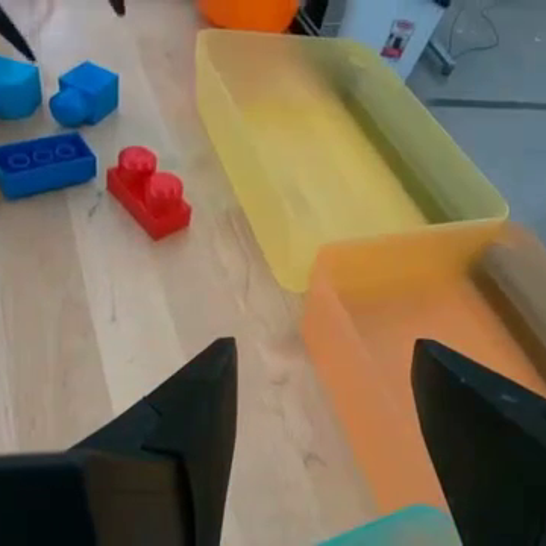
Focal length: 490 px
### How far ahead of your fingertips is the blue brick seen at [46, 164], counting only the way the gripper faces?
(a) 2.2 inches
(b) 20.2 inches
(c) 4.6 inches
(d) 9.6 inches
(d) 9.6 inches

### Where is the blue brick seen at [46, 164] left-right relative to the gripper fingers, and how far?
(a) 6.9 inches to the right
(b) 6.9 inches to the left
(b) 6.9 inches to the left

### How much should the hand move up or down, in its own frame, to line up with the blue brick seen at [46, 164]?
0.4 inches up.

